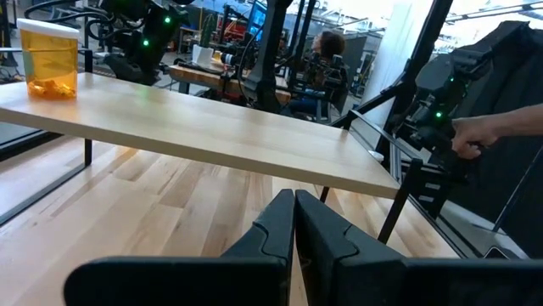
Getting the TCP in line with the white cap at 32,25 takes 22 cm to the left and 8 cm up.
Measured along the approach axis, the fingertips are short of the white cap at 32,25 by 17 cm.
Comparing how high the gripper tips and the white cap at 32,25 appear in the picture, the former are lower.
